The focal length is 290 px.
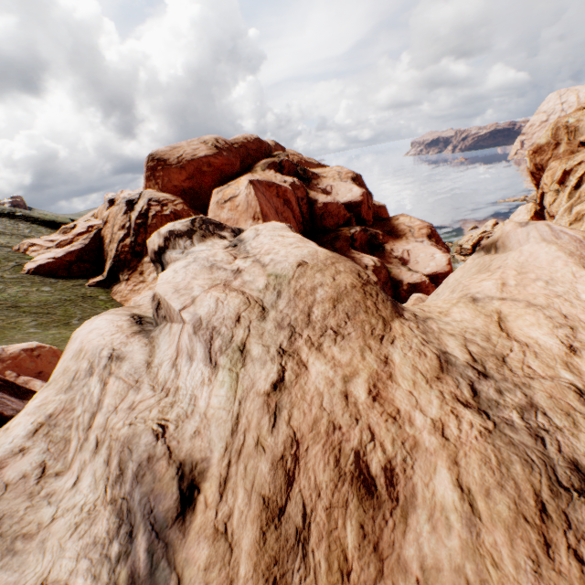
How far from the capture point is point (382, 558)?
3.35 ft

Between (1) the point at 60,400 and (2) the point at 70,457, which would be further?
(1) the point at 60,400

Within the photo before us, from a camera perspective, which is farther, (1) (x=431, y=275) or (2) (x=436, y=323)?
(1) (x=431, y=275)

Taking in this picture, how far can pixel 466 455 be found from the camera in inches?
49.6

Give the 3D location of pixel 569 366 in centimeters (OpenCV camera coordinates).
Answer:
(161, 43, 170)

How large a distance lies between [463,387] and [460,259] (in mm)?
72163

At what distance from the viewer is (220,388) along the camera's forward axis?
162cm

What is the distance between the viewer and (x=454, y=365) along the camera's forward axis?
5.28ft

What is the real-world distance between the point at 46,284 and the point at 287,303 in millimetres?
40382

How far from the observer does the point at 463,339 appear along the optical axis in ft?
6.10

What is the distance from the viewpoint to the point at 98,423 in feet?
5.79

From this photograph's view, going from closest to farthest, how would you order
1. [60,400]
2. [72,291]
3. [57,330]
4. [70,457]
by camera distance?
[70,457]
[60,400]
[57,330]
[72,291]

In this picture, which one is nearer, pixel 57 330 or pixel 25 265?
pixel 57 330

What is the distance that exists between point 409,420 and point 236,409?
85 cm

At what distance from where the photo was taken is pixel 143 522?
1.23 m

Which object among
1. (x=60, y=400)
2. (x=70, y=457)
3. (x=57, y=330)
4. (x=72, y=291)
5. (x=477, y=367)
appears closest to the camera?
(x=477, y=367)

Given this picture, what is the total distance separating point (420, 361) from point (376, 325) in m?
0.32

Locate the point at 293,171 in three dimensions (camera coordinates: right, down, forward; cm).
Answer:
(21, -1839, 4441)

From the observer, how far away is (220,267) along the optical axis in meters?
2.49

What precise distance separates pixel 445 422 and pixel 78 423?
2.12m

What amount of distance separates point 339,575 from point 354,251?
3709cm

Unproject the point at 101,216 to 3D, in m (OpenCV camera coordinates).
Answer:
(-31.13, -12.47, 47.78)

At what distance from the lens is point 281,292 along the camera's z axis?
80.6 inches
